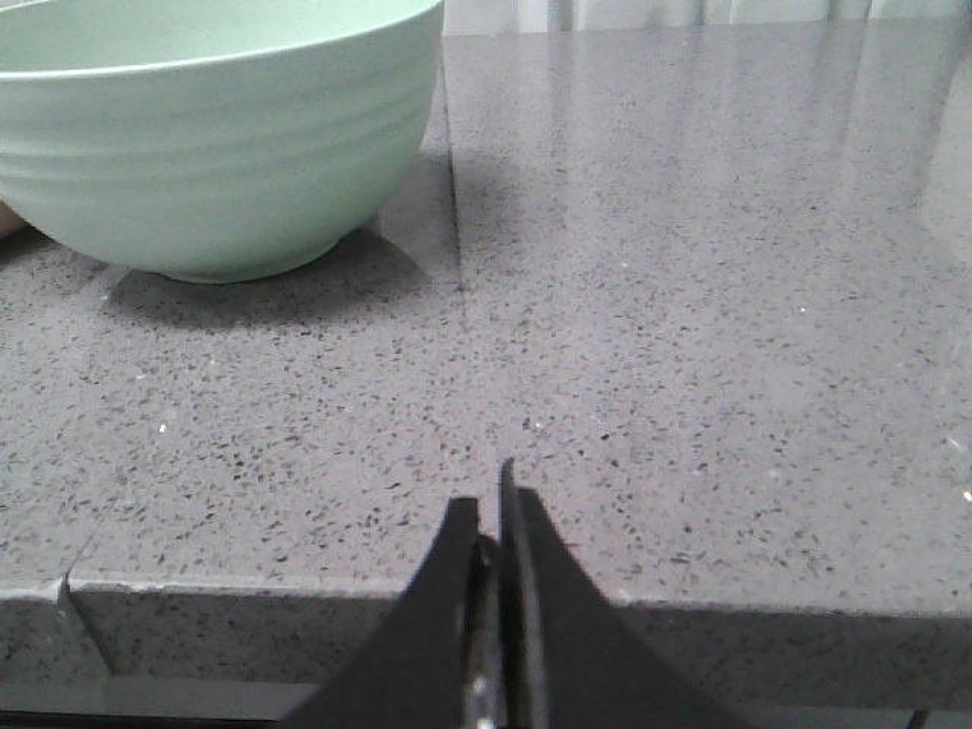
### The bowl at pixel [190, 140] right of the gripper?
No.

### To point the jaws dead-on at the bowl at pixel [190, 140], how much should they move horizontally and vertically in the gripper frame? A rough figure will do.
Left: 9 centimeters, up: 5 centimeters.

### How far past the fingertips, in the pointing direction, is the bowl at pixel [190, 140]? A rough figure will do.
14 centimeters.

